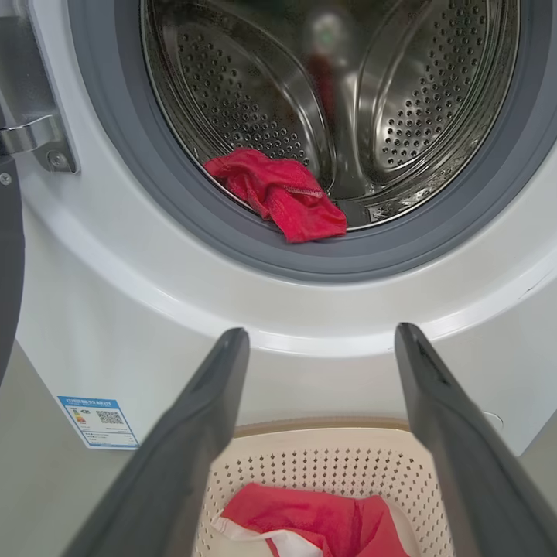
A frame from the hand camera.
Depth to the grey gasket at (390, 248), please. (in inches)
about 12.3 inches
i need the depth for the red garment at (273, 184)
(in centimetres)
about 35.6 centimetres
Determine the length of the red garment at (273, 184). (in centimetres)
about 12.5 centimetres
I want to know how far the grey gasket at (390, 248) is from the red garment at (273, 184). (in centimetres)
about 12.8 centimetres
